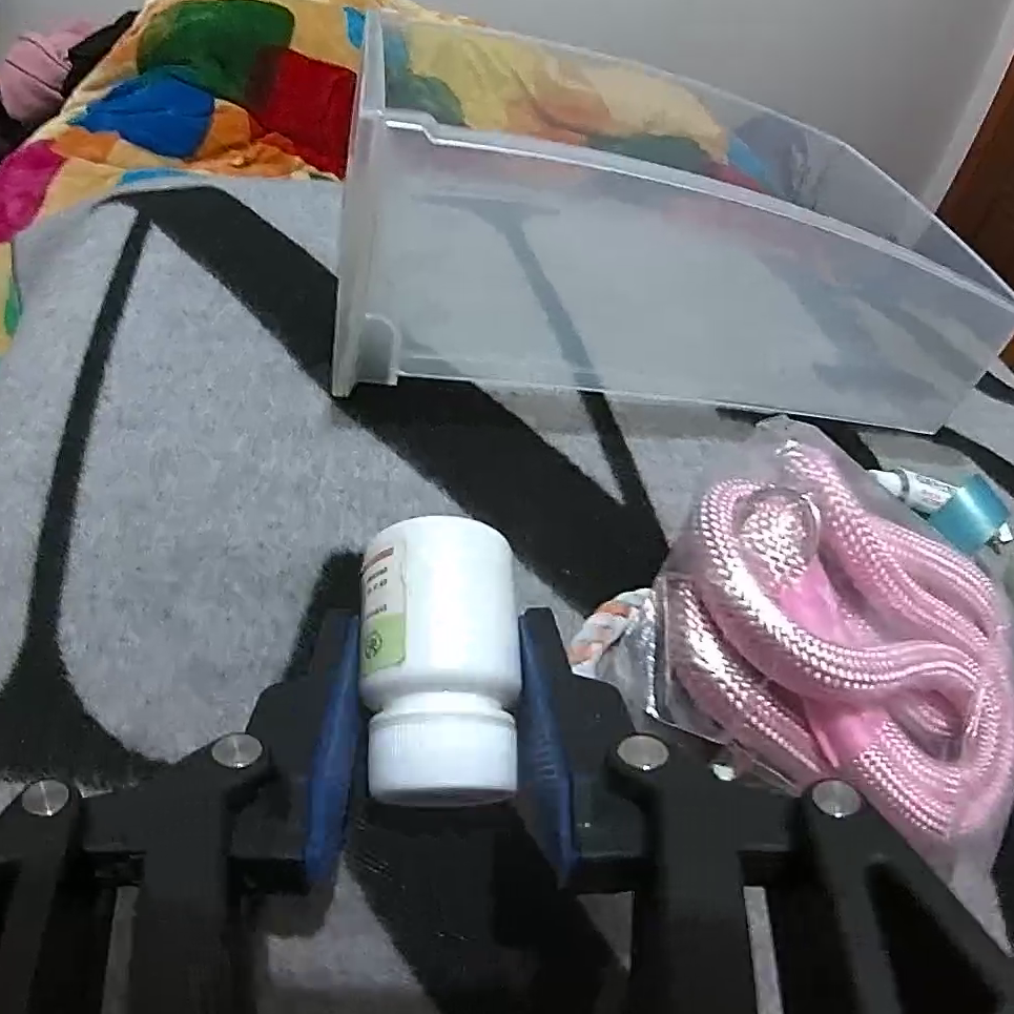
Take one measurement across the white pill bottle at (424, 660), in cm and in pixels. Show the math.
Real size ≈ 2.7 cm
Opposite edges: (358, 660), (521, 660)
Size in pixels = 521 - 358 = 163 px
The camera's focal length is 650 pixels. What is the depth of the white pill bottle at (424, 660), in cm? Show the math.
Depth = focal length * real size / size in pixels = 650 * 2.7 / 163 = 10.8 cm
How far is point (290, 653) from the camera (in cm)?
12.2
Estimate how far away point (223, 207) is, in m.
0.222
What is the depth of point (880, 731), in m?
0.108
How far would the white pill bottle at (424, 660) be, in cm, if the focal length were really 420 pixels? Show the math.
Depth = focal length * real size / size in pixels = 420 * 2.7 / 163 = 7.0 cm
